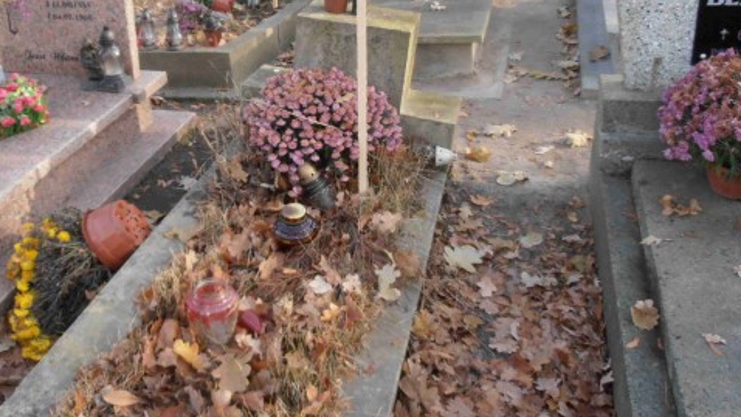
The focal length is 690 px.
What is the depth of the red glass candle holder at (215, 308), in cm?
197.8
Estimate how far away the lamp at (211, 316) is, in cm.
197.8
